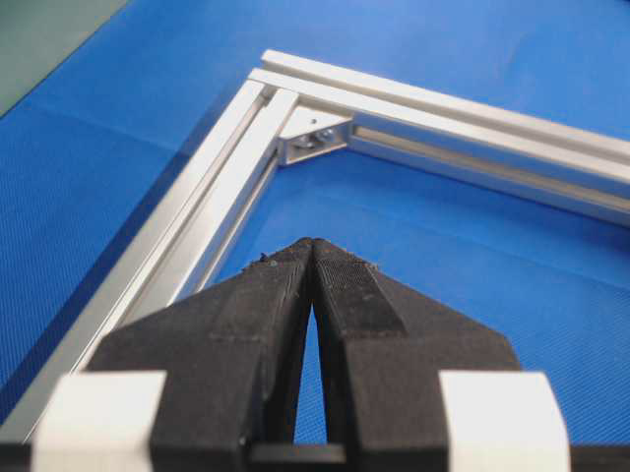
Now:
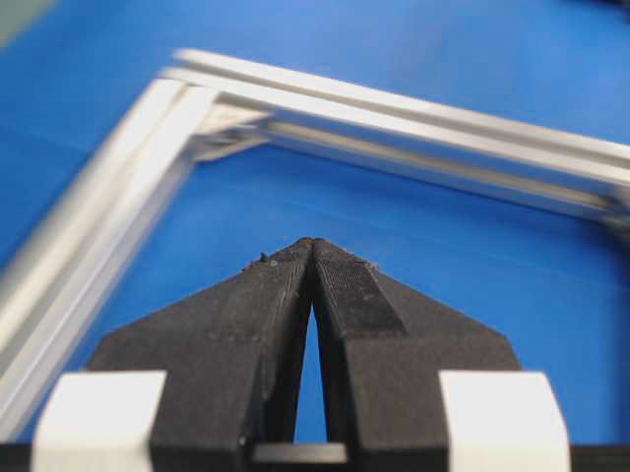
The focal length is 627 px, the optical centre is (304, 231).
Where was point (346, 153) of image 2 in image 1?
[426, 160]
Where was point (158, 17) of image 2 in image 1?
[238, 17]
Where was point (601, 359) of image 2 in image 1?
out of view
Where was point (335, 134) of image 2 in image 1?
[415, 139]
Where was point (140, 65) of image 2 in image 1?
[221, 66]
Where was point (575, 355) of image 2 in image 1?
out of view
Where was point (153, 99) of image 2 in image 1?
[238, 102]
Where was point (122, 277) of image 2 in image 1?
[208, 276]
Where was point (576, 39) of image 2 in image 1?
out of view
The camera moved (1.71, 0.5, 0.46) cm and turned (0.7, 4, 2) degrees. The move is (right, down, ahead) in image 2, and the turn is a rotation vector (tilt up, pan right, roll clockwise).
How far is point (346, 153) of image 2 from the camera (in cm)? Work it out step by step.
Same point in image 1: (426, 160)
Lens distortion: small
Without the rotation = (426, 160) rotated by (-0.7, -4, -2) degrees = (379, 165)
Shift in x = 379 − 346 = 33 px
Pixels from centre = 379 − 304 = 75 px
Depth = (focal length × move right − pixels from centre × move ahead) ÷ shift = (627 × 1.71 − 75 × 0.46) ÷ 33 = (1072.17 − 34.5) ÷ 33 = 1037.67 ÷ 33 = 31.4 cm
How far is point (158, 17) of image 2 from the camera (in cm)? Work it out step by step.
Same point in image 1: (238, 17)
Lens distortion: small
Without the rotation = (238, 17) rotated by (-0.7, -4, -2) degrees = (186, 27)
Shift in x = 186 − 158 = 28 px
Pixels from centre = 186 − 304 = -118 px
Depth = (focal length × move right − pixels from centre × move ahead) ÷ shift = (627 × 1.71 − (-118) × 0.46) ÷ 28 = (1072.17 − (-54.28)) ÷ 28 = 1126.45 ÷ 28 = 40.2 cm
